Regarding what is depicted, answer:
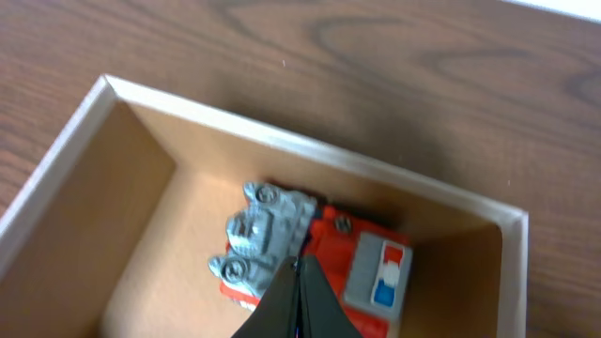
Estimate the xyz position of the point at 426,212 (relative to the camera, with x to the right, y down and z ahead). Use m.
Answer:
(0.060, 0.021, 0.142)

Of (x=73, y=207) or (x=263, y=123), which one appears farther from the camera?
(x=263, y=123)

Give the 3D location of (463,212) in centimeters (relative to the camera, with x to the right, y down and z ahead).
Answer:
(7.1, 1.9, 12.9)

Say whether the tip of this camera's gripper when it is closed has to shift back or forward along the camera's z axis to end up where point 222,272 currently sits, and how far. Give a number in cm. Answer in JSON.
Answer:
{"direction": "forward", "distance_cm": 4.8}

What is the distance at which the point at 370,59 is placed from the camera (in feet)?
0.884

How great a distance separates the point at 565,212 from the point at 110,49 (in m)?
0.388

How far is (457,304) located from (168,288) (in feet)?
0.543

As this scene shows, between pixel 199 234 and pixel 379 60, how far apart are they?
0.682ft

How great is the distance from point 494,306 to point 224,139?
0.131 metres

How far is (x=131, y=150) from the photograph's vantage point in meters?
0.161

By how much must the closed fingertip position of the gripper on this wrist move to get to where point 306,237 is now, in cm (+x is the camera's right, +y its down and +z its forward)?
(0.5, 0.0, 5.8)

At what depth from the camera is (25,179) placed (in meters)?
0.213

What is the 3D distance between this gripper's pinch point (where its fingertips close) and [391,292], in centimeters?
5.2

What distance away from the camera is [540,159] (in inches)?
9.63

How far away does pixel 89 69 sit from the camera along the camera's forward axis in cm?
24.8

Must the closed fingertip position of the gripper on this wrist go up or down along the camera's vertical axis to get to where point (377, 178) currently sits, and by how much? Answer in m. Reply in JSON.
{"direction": "up", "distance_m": 0.030}

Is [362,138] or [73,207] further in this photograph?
[362,138]

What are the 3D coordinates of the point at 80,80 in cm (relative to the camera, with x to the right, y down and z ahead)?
(-17.6, -7.1, 24.4)

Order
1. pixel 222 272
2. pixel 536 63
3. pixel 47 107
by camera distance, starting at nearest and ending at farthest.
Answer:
pixel 222 272, pixel 47 107, pixel 536 63

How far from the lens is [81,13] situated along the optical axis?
0.268m

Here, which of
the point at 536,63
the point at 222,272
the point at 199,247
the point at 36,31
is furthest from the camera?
the point at 536,63

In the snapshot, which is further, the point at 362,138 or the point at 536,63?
the point at 536,63

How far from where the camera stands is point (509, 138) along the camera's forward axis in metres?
0.250

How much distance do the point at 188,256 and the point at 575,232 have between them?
0.280 metres

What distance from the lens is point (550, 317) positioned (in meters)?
0.202

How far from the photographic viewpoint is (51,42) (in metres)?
0.255

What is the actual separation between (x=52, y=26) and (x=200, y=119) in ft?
0.771
